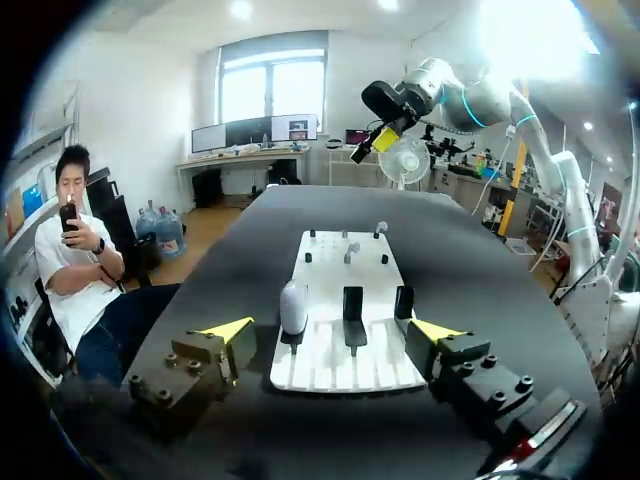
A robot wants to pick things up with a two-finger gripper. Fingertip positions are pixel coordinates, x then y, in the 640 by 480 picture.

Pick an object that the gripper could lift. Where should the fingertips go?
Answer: [[332, 327], [371, 327]]

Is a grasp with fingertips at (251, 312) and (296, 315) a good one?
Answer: No

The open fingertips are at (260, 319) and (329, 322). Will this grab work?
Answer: Yes

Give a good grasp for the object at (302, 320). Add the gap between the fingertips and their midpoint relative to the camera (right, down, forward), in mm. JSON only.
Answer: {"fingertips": [[273, 315], [317, 319]], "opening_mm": 44, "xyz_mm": [-34, 72, 197]}

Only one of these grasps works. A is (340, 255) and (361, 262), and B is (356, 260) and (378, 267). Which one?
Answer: A

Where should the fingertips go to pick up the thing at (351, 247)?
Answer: [[330, 258], [371, 258]]

